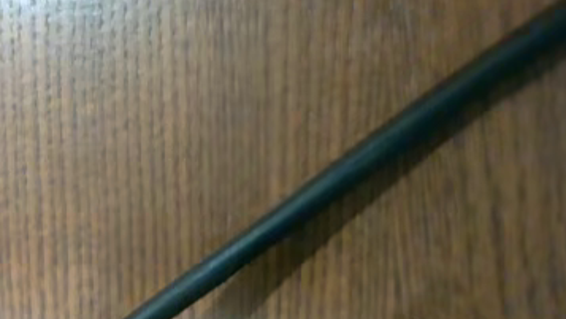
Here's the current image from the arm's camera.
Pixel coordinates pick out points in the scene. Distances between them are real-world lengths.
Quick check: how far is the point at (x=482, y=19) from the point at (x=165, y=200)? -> 2.6 inches
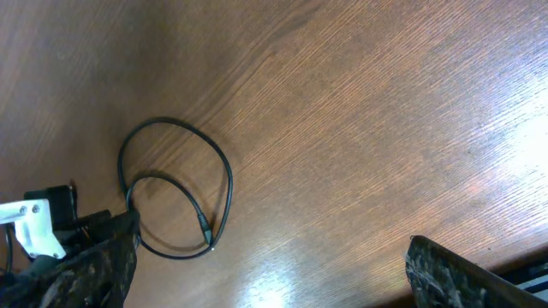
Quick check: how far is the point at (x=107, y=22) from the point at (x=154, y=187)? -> 9.0 inches
